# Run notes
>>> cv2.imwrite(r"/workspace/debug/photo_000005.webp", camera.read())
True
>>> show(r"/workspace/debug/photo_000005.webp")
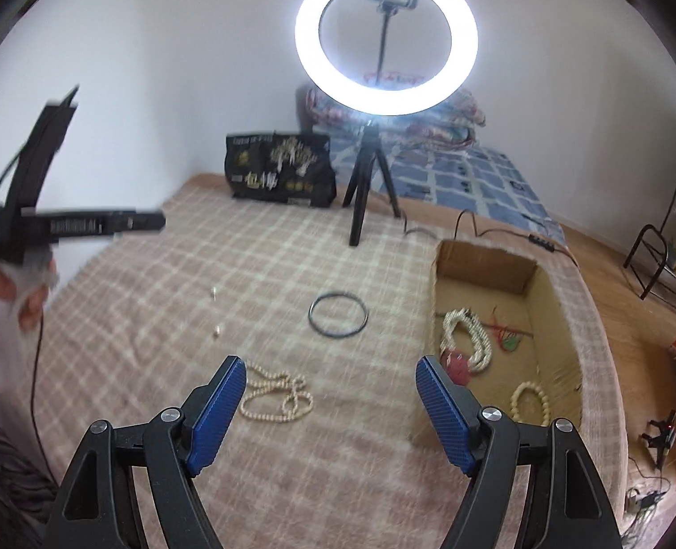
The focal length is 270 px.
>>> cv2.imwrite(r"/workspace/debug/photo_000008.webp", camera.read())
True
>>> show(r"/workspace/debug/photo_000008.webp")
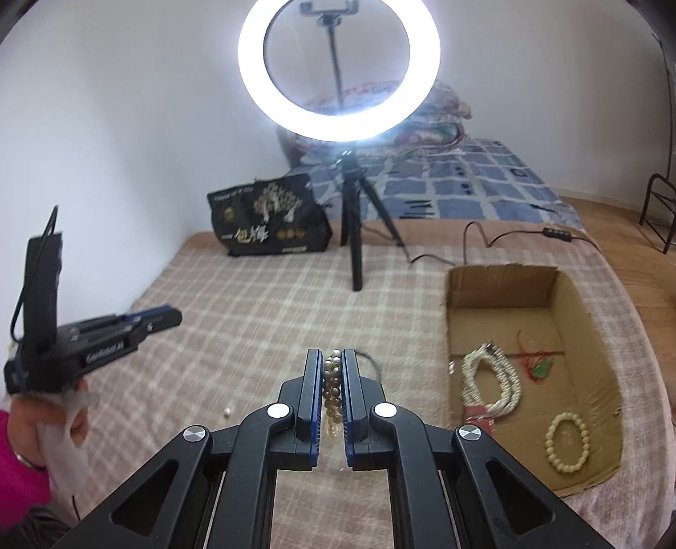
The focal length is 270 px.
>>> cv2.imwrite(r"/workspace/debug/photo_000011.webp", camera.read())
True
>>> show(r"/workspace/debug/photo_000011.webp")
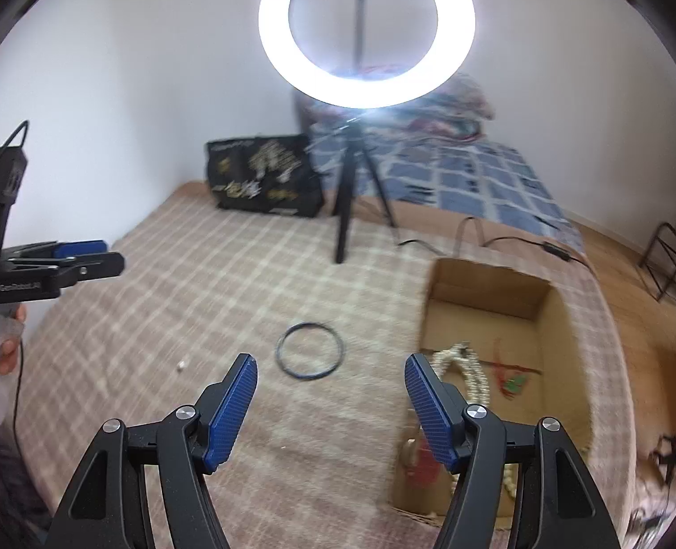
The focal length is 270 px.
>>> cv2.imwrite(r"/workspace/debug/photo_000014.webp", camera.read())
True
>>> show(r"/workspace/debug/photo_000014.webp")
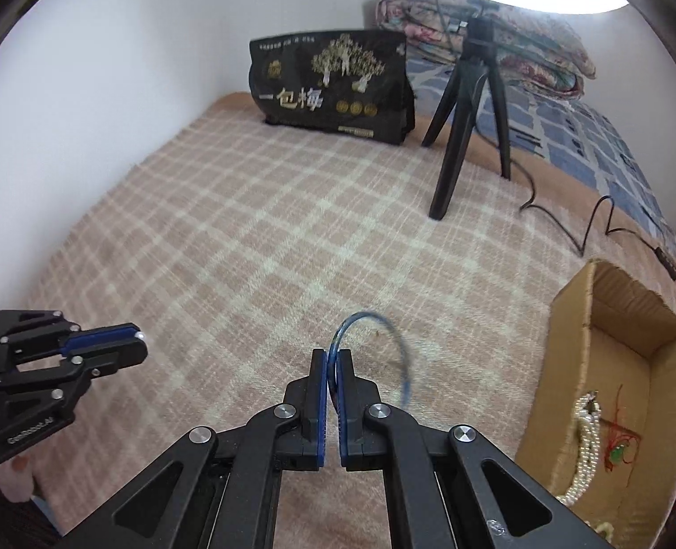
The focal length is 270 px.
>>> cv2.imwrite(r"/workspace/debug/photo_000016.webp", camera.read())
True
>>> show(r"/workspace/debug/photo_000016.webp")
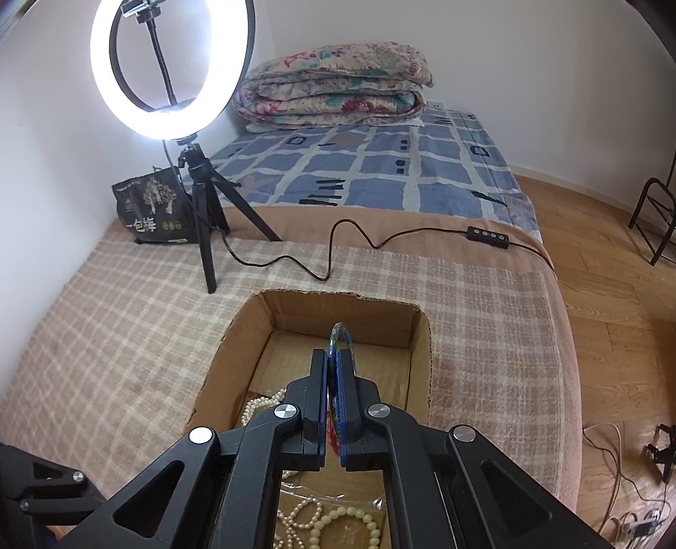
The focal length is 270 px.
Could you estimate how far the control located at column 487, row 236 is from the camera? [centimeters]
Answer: 36.4
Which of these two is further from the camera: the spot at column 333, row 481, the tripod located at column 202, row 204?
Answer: tripod located at column 202, row 204
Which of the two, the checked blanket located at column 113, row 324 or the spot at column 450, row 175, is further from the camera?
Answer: spot at column 450, row 175
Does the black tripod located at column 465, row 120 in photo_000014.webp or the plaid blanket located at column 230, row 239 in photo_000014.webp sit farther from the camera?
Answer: plaid blanket
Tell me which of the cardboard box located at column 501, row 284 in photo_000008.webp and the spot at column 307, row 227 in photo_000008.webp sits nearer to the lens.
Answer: cardboard box located at column 501, row 284 in photo_000008.webp
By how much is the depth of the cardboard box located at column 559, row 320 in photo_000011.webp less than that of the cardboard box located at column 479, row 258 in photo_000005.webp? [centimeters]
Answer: 11.8
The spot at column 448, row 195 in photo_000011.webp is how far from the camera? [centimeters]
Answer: 59.7
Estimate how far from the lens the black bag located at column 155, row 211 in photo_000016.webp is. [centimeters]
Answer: 42.1
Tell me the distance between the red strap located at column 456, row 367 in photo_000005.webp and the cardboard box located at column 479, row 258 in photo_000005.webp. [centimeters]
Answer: 20.2
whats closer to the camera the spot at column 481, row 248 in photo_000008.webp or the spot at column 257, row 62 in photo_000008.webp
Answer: spot at column 257, row 62 in photo_000008.webp
